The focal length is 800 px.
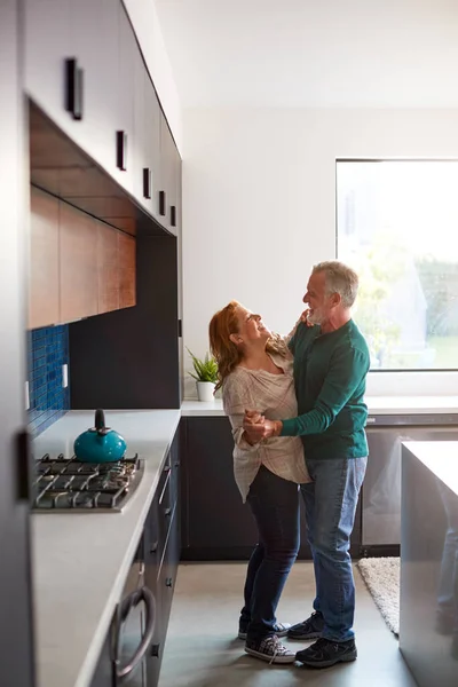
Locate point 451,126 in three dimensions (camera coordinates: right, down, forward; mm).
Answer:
(1379, -1344, 4969)

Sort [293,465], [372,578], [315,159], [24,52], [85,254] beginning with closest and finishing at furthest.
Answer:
1. [24,52]
2. [85,254]
3. [293,465]
4. [372,578]
5. [315,159]

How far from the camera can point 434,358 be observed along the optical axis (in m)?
5.16

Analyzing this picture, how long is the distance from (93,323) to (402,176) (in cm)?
222

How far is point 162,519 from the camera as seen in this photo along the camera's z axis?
3.02m

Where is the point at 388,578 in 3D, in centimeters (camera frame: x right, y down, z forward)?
(82, 121, 412)

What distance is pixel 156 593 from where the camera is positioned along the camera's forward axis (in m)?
2.73

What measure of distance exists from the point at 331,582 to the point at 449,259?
2702mm

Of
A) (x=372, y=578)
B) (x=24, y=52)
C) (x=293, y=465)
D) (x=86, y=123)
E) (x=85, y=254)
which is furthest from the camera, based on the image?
(x=372, y=578)

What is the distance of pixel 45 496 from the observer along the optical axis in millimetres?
2352

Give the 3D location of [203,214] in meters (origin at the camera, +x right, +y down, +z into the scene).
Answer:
(-0.16, -0.80, 4.95)

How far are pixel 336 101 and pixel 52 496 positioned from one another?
3274mm

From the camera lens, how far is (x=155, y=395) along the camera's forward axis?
437cm

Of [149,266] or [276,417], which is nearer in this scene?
[276,417]

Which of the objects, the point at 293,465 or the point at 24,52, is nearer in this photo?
the point at 24,52

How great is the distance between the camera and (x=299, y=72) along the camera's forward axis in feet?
13.4

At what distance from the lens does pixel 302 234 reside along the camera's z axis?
498 centimetres

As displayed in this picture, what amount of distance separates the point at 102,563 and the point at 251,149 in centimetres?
356

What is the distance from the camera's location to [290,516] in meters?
3.09

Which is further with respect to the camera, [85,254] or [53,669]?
[85,254]

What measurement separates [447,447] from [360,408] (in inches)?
15.2

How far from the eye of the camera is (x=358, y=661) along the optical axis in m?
3.23

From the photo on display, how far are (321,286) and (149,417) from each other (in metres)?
1.41
